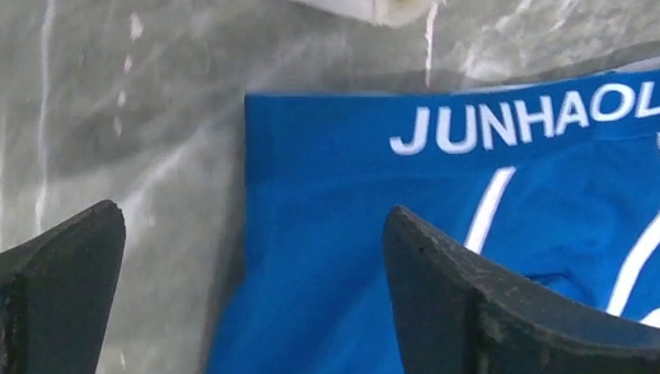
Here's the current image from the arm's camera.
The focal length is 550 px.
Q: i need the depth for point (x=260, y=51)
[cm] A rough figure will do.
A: 17 cm
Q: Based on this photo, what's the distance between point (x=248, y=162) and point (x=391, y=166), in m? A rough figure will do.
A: 0.05 m
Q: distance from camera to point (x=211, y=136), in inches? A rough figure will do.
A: 7 in
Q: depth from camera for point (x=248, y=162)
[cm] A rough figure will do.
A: 17 cm
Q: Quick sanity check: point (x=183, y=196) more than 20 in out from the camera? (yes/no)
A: no
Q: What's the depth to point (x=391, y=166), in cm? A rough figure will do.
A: 20 cm
